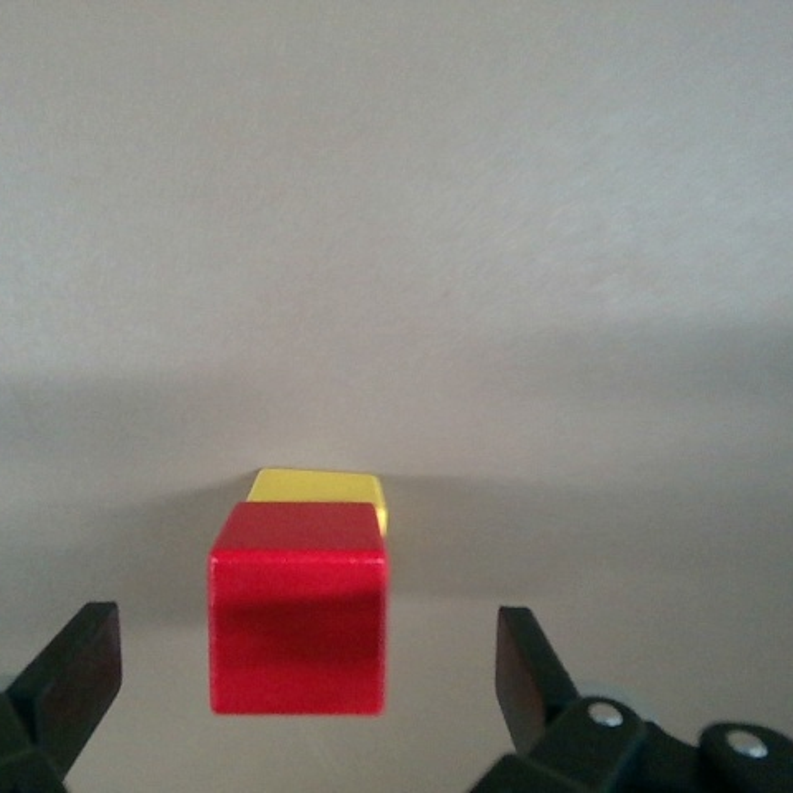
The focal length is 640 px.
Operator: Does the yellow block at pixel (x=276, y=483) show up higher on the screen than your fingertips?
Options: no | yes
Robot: yes
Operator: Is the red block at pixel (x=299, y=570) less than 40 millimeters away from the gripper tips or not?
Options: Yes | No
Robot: Yes
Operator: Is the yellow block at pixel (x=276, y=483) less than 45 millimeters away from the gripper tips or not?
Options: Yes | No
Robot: No
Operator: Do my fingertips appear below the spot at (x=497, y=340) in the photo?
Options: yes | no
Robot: yes
